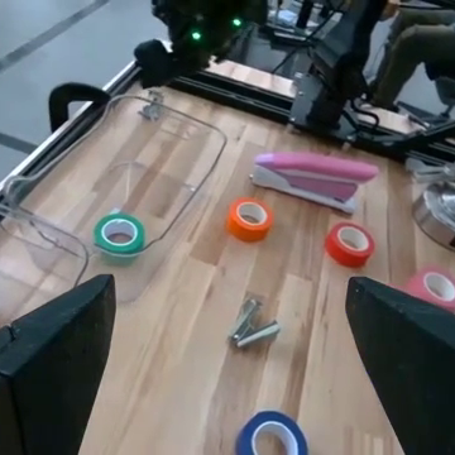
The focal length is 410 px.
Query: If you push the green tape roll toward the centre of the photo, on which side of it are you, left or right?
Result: left
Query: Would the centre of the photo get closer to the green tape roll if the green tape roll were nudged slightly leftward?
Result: no
